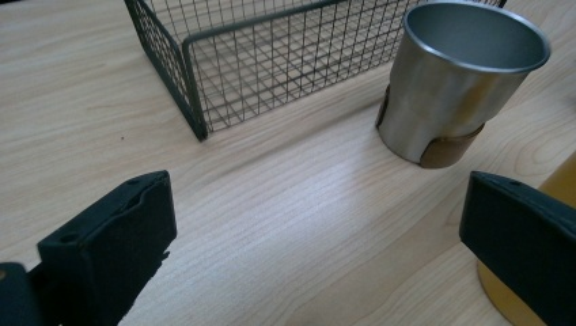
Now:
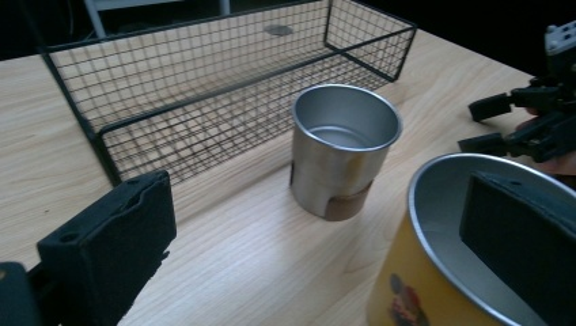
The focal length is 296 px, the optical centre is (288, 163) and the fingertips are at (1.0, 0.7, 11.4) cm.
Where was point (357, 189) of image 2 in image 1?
[469, 129]
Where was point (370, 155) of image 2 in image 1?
[499, 82]
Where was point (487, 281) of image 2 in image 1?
out of view
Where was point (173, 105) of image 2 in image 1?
[262, 17]
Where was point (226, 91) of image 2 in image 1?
[317, 7]
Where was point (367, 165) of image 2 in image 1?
[492, 95]
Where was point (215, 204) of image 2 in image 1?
[294, 141]
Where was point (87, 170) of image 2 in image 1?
[158, 100]
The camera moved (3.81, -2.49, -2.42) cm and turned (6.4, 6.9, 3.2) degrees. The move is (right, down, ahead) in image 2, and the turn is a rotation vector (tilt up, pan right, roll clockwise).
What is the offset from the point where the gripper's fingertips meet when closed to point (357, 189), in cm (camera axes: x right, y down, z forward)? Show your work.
Same point in image 1: (469, 129)
Lens distortion: small
With the camera's turn undone = (469, 129) rotated by (-6.4, -6.9, -3.2) degrees = (421, 155)
Parallax in x = 421 - 357 = 64 px
Pixels from centre = 421 - 288 = 133 px
Depth = (focal length * move right - pixels from centre * move ahead) / parallax = (296 * 3.81 - 133 * (-2.42)) / 64 = (1127.76 - (-321.86)) / 64 = 1449.62 / 64 = 22.7 cm
Right of the camera = (x - centre x) * depth / focal length = (357 - 288) * 22.7 / 296 = 5.3 cm
Down from the camera = (y - centre y) * depth / focal length = (189 - 163) * 22.7 / 296 = 2.0 cm
From the fingertips = (right, down, depth) - fingertips = (5.3, 2.0, 22.7) - (1.0, 0.7, 11.4) = (4.3, 1.3, 11.3) cm
Between the fingers? no
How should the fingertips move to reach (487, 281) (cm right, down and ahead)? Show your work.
Same point in image 1: out of view, so can't triangulate
Depth ≈ 17.2 cm
Right of the camera ≈ 11.7 cm
Down from the camera ≈ 7.0 cm
From the fingertips = (right, down, depth) - fingertips = (11.7, 7.0, 17.2) - (1.0, 0.7, 11.4) = (10.7, 6.3, 5.8) cm
Between the fingers? no
